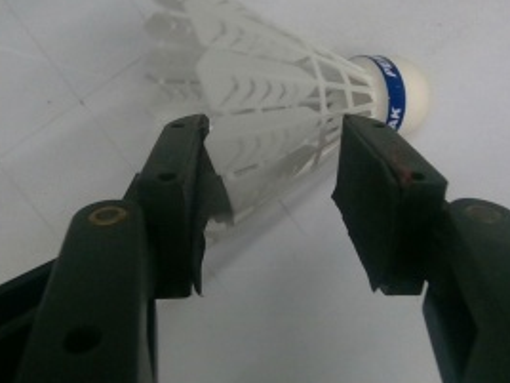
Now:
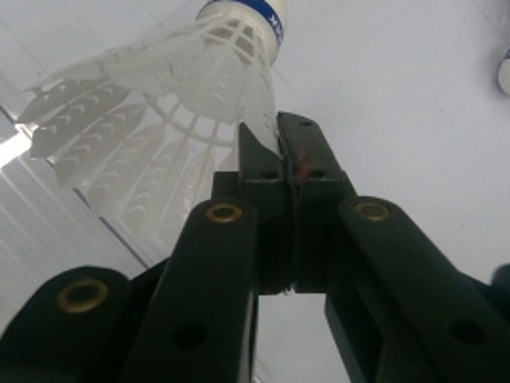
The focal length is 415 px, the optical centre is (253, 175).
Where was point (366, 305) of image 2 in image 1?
on the gripper
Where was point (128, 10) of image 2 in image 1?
[31, 77]
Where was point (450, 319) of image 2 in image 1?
on the gripper
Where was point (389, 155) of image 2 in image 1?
hidden
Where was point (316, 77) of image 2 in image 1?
hidden
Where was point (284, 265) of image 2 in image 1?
on the gripper
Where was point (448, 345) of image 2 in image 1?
on the gripper
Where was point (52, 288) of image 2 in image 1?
on the gripper
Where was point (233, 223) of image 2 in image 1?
on the gripper
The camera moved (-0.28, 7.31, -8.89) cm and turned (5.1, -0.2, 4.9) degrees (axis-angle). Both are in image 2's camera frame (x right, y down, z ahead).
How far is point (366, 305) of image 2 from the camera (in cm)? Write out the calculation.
Match in image 1: it moves with the camera, so can't triangulate
Estimated depth ≈ 6.8 cm
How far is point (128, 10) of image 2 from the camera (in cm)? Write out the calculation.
Match in image 1: (31, 77)
Lens distortion: small
Corrected for the turn = (31, 77) rotated by (-5.1, 0.2, -4.9) degrees = (30, 134)
Shift in y = 134 - 10 = 124 px
Pixels from centre = 134 - 175 = -41 px
Depth = (focal length × move down - pixels from centre × move ahead) / shift = (415 × 7.31 - (-41) × (-8.89)) / 124 = (3033.65 - 364.49) / 124 = 2669.16 / 124 = 21.5 cm
